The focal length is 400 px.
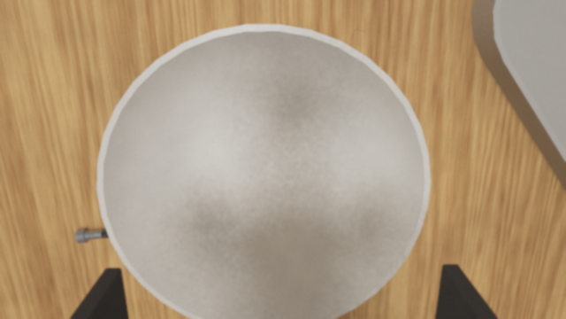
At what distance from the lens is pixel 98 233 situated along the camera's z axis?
249 millimetres

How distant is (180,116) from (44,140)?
0.283 ft

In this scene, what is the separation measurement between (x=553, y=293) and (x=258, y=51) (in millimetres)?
267

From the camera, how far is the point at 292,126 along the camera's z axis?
0.23 m

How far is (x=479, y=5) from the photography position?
0.704 ft

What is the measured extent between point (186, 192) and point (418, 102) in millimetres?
150

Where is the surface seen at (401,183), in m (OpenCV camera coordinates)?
(0.066, 0.014, 0.223)

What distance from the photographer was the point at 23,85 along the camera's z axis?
8.89 inches

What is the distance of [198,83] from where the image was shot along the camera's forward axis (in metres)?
0.21

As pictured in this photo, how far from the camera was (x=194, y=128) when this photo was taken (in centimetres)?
23.1

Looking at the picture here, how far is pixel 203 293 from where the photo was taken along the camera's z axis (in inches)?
9.43

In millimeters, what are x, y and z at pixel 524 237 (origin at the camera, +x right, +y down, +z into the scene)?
(163, 53, 270)

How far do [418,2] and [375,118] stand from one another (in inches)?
2.71

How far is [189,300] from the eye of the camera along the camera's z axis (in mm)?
234

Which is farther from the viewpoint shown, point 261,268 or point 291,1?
point 261,268

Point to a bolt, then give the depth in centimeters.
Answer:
(89, 235), 24.8 centimeters

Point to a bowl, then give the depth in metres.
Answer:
(263,175), 0.244 metres

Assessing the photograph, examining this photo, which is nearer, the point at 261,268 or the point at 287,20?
the point at 287,20
